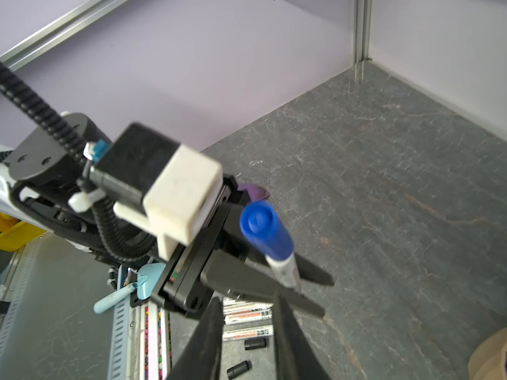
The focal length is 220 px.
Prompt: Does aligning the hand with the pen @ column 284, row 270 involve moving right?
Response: Yes

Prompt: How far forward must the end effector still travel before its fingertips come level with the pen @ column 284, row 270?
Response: 23 mm

